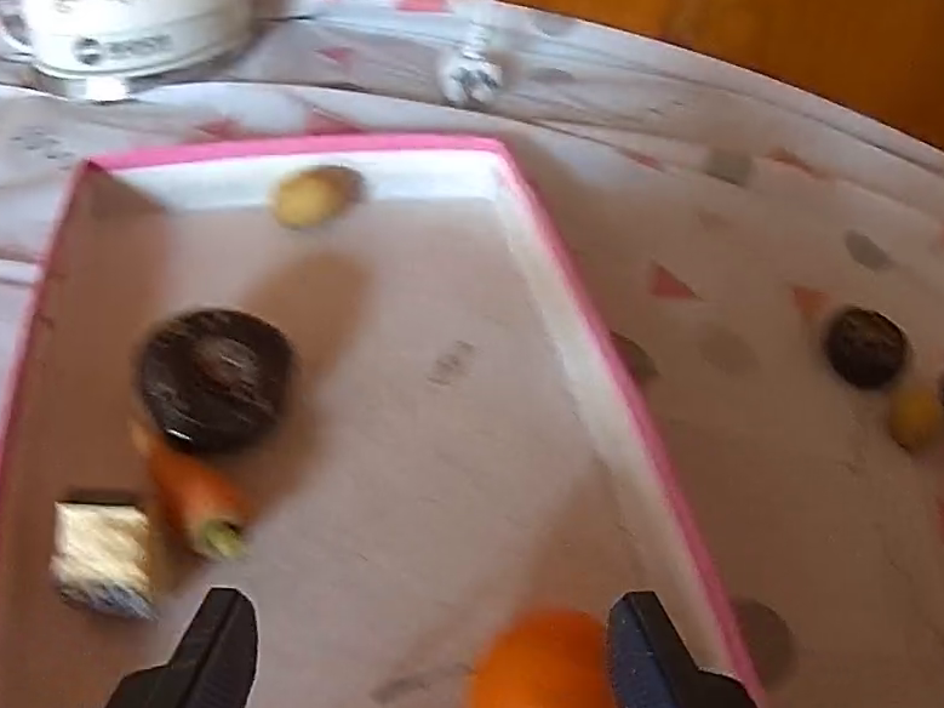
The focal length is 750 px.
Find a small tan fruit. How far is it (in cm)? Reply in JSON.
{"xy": [318, 194], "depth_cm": 29.3}
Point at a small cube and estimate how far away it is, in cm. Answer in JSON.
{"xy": [103, 549], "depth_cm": 17.0}
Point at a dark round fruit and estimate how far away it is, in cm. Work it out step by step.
Location: (218, 380)
Edges: (135, 368), (289, 398)
Size in pixels = sqrt((289 - 135)**2 + (398 - 368)**2) = 157 px
True size ~ 4.7 cm
Depth = focal length * true size / size in pixels = 750 * 4.7 / 157 = 22.5 cm
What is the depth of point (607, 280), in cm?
31.3
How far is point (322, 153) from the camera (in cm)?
30.7
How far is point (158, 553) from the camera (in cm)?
18.3
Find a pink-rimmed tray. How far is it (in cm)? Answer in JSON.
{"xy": [554, 261], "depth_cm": 27.0}
